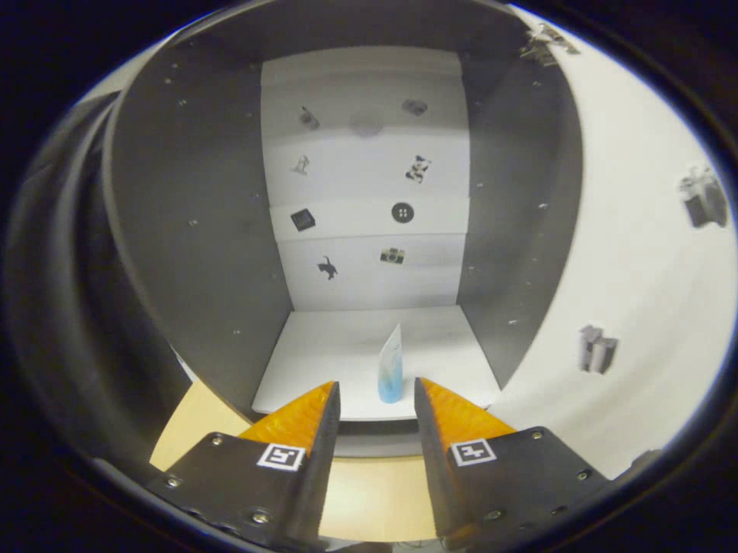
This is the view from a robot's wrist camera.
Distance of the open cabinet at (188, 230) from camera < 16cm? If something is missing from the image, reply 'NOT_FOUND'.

No.

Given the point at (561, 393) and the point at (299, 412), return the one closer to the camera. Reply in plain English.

The nearer one is the point at (299, 412).

